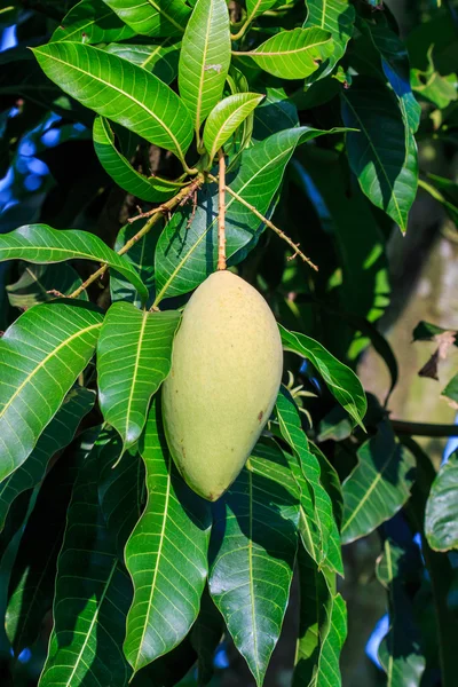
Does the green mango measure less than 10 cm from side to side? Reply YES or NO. YES
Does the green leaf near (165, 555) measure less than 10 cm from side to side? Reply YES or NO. YES
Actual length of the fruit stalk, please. 7.3 cm
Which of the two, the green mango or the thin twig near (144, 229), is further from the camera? the thin twig
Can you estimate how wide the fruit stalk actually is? 0.4 cm
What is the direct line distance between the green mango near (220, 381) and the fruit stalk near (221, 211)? 12.0 cm
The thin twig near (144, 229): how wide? 0.5 cm
